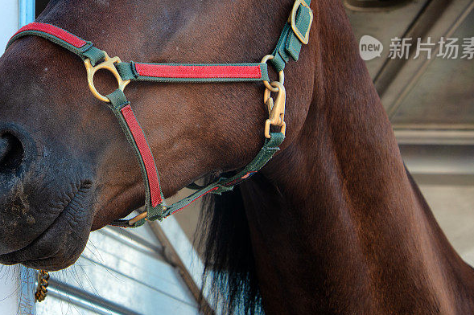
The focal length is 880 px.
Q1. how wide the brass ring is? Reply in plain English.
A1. roughly 5.9 centimetres

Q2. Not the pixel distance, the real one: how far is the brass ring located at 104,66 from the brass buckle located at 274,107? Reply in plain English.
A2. approx 24.1 centimetres

